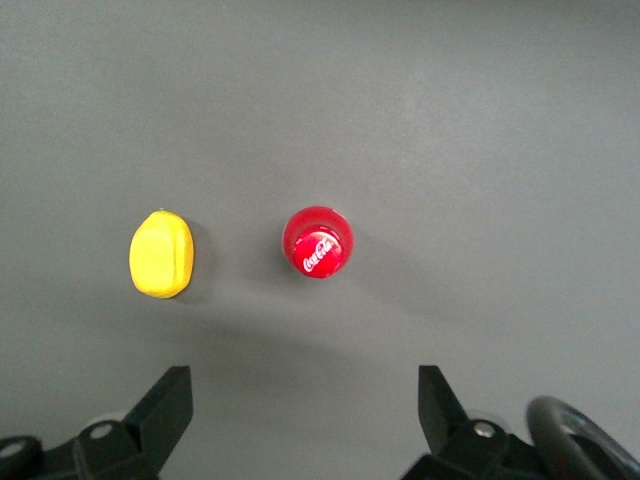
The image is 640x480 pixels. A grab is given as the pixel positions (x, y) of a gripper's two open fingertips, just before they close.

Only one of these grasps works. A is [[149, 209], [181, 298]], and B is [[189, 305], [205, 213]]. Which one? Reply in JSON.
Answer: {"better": "A", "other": "slips"}

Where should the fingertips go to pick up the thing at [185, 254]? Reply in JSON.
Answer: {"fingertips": [[120, 247], [215, 258]]}

